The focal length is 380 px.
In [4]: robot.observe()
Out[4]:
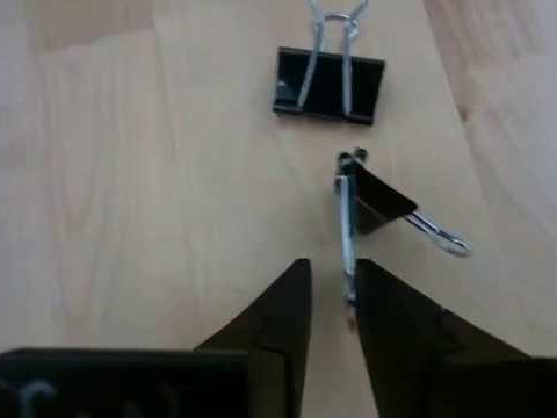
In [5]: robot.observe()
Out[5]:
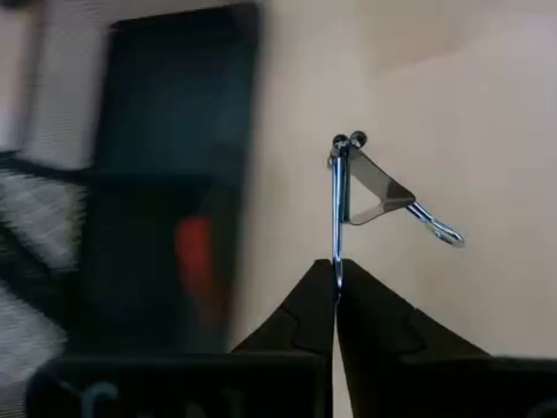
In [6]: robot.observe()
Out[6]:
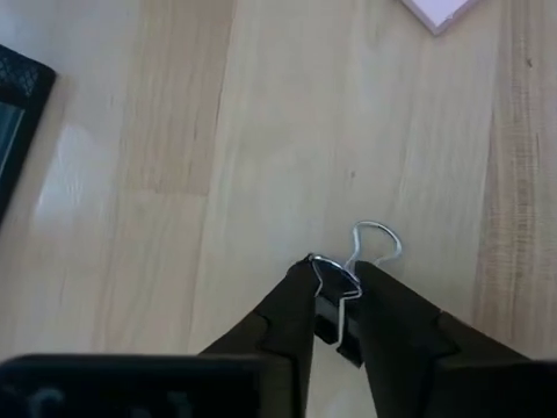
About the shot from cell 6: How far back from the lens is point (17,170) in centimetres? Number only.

17.8

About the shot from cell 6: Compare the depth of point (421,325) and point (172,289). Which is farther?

point (172,289)

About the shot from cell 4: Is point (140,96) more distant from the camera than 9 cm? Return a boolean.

true

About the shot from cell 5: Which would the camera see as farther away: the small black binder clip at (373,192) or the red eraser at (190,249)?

red eraser

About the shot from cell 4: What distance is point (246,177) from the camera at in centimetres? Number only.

12.2

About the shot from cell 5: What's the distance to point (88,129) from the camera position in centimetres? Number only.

23.2

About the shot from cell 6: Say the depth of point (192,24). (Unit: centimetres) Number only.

15.3

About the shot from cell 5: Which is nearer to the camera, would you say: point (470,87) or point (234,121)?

point (470,87)

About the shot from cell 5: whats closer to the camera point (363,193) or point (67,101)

point (363,193)

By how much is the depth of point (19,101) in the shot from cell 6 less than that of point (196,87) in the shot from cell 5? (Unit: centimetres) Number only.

3.4

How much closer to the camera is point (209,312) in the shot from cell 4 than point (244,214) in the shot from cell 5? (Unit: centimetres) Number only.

7.5

